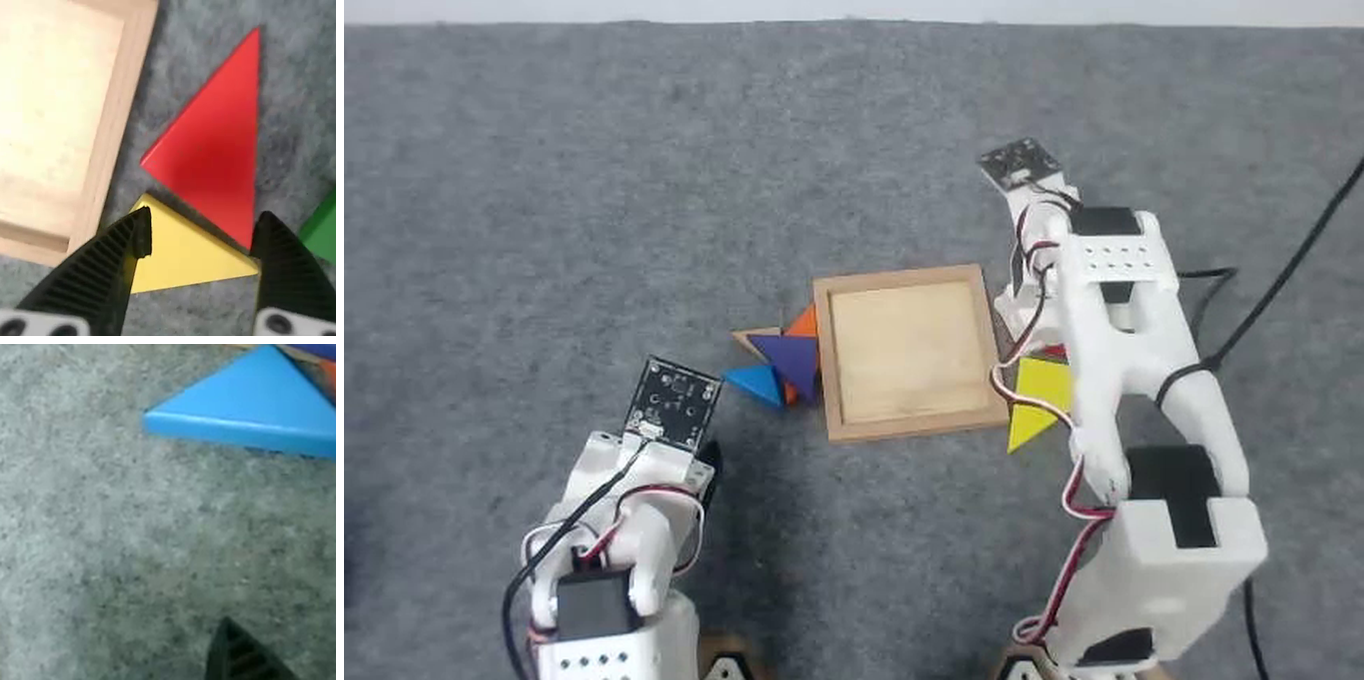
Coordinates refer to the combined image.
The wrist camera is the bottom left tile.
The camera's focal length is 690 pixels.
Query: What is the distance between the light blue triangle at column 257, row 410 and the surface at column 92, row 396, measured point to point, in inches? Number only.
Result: 1.6
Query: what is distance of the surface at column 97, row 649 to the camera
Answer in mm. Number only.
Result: 145
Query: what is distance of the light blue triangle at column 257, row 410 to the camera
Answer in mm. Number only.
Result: 145
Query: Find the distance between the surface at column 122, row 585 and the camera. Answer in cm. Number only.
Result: 14.8
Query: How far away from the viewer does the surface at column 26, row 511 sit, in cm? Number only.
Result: 15.6
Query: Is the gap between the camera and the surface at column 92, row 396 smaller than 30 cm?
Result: Yes.
